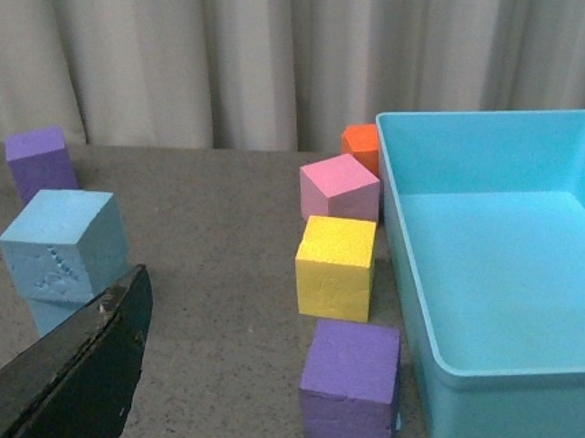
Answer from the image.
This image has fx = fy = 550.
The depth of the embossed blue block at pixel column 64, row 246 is 0.370 meters.
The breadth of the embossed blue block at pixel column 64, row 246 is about 0.096 meters.
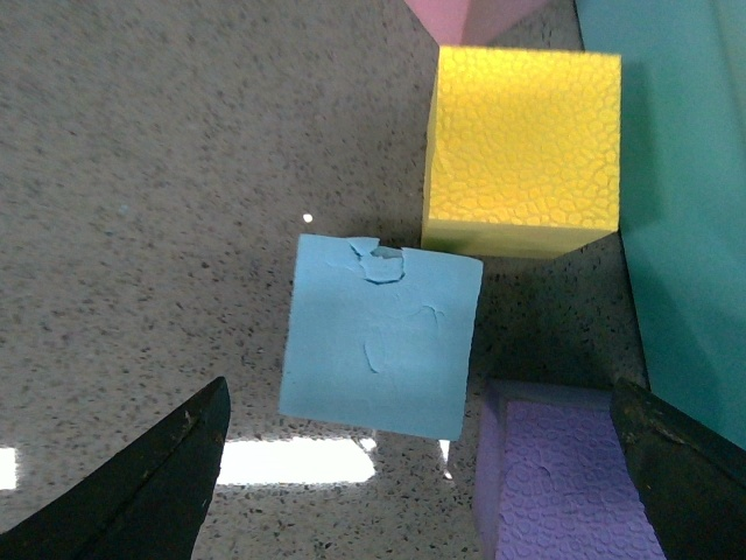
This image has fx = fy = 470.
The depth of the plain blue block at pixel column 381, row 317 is 0.140 meters.
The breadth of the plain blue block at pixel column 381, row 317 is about 0.055 meters.
